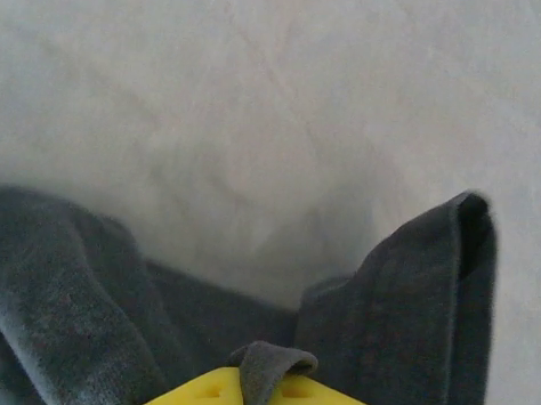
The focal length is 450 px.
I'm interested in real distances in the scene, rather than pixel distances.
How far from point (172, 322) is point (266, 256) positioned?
0.046 metres

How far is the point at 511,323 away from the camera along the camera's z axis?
0.206 m

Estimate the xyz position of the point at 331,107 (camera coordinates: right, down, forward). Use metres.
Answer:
(0.024, -0.038, 0.184)

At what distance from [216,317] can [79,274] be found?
0.063 metres

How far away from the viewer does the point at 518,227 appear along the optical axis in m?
0.203

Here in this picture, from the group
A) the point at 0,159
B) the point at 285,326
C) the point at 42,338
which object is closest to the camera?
the point at 42,338

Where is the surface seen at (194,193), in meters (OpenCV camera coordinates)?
(-0.030, -0.003, 0.177)

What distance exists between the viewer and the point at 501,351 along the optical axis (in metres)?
0.207

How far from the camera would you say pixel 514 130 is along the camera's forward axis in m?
0.199

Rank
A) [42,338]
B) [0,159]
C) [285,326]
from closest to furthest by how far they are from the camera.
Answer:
[42,338] < [0,159] < [285,326]

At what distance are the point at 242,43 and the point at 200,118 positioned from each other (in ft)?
0.108

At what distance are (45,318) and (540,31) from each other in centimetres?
22.1

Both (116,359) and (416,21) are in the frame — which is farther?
(416,21)

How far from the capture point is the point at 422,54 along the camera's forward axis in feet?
0.623

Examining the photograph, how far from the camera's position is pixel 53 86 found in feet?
0.541

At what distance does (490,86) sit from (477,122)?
0.053ft

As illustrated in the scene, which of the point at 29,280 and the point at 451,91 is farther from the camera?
the point at 451,91

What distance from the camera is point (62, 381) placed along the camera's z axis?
11.6 cm

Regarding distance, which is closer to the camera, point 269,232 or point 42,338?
point 42,338

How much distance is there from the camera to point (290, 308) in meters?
0.187

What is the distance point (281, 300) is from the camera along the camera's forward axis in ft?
0.610

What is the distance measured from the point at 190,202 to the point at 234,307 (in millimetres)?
47

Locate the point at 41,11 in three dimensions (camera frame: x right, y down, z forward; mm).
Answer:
(-84, -70, 163)
